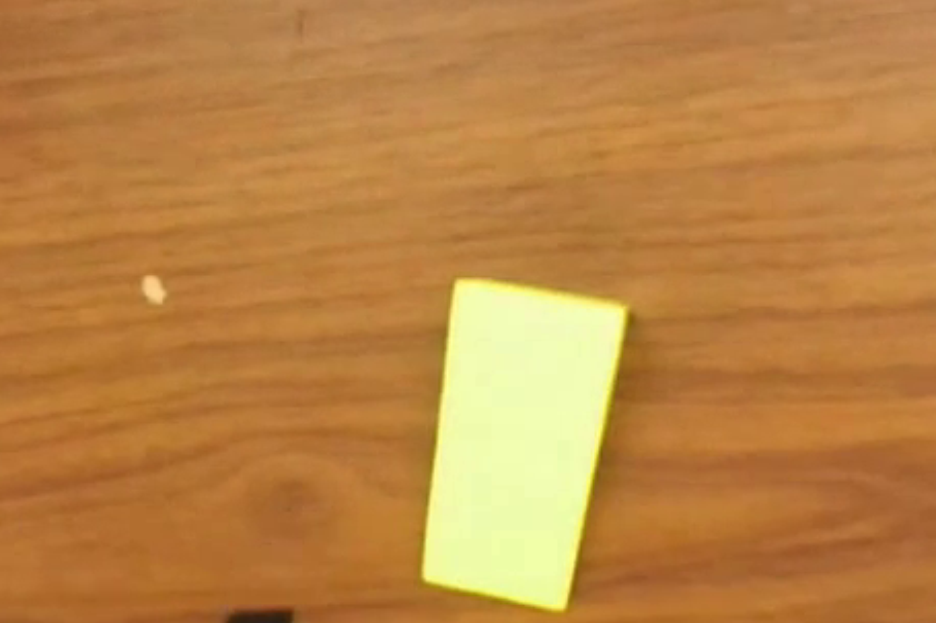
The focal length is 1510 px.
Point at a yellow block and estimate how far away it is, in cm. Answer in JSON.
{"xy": [535, 338], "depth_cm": 29.8}
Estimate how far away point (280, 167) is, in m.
0.31
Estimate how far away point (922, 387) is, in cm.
29.3
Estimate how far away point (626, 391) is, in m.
0.30
